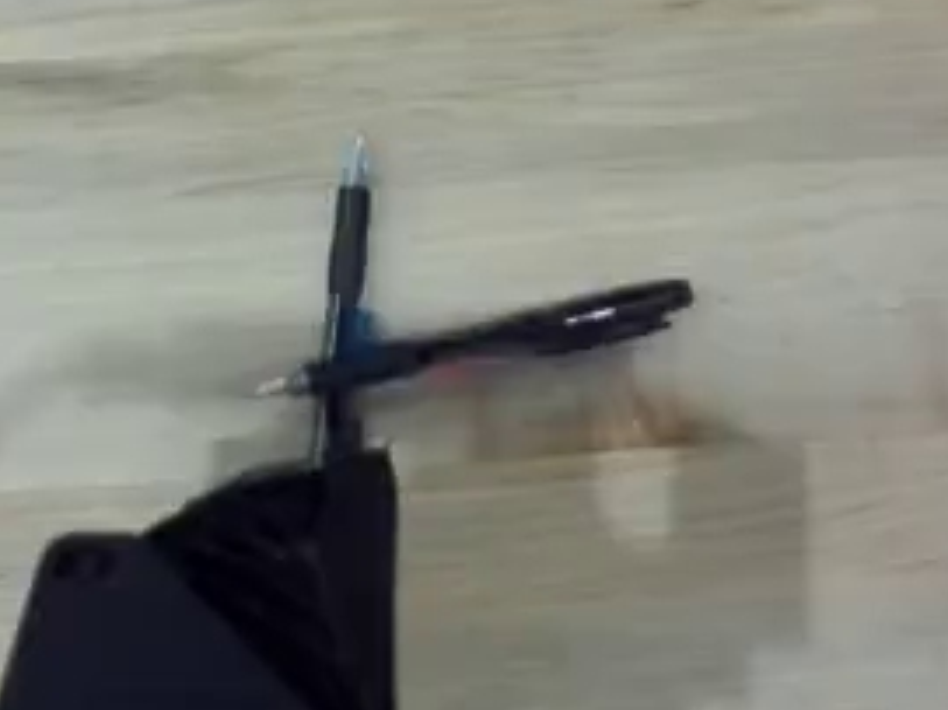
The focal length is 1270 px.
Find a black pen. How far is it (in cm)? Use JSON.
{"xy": [568, 327], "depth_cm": 40.5}
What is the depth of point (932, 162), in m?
0.423
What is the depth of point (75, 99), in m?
0.409
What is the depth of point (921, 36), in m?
0.425
